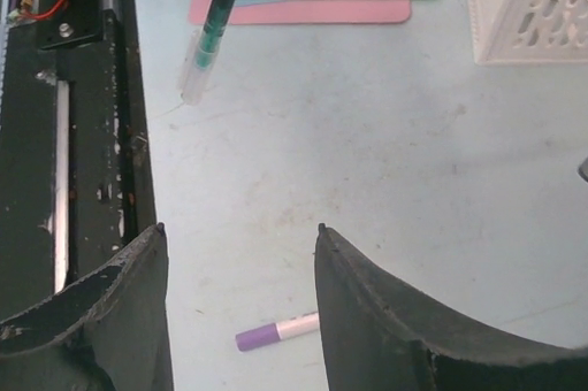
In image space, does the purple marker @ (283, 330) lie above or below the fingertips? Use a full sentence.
In the shot, the purple marker @ (283, 330) is below the fingertips.
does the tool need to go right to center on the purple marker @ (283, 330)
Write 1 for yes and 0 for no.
1
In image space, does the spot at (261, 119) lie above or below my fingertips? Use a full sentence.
The spot at (261, 119) appears above the fingertips in the picture.
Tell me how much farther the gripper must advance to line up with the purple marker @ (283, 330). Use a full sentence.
Only counting the approach direction, the purple marker @ (283, 330) is forward of the fingertip plane by 57 mm.
